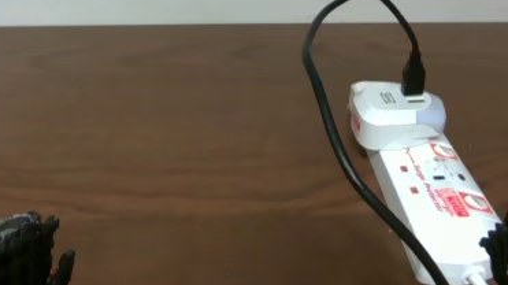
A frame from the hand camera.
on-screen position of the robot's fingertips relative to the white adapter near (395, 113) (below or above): below
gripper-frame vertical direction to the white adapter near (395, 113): down
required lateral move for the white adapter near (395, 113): right
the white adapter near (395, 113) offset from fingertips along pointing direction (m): 0.224
